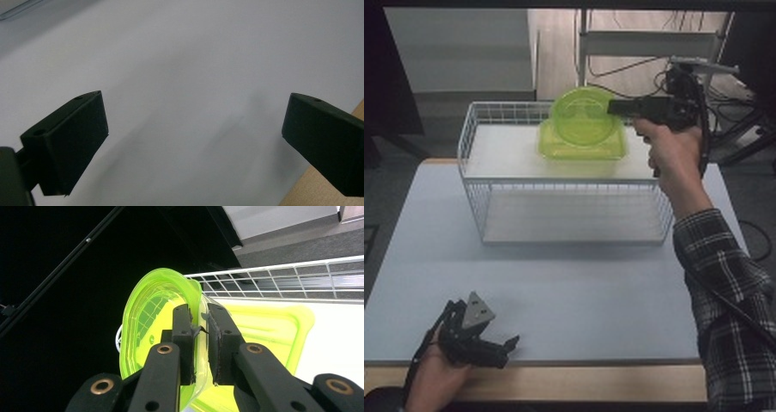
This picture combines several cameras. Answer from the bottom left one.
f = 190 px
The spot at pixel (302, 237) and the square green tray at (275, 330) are 1.663 meters apart.
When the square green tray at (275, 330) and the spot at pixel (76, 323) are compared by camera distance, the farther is the spot at pixel (76, 323).
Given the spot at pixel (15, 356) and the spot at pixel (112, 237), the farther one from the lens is the spot at pixel (112, 237).
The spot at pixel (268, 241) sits 1.683 meters from the camera.
